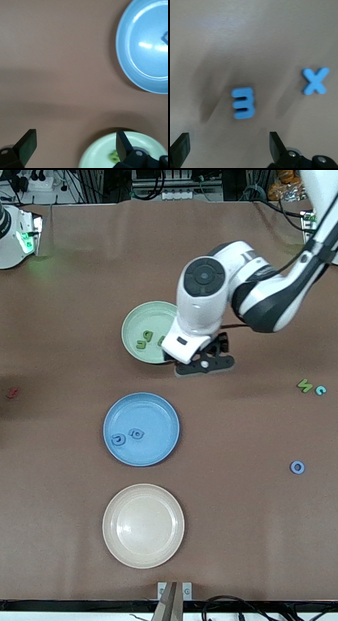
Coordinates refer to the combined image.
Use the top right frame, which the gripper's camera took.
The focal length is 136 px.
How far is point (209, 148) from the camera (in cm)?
17.2
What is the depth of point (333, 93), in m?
0.168
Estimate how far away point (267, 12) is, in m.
0.142
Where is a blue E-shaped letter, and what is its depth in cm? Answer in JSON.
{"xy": [243, 103], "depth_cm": 15.3}
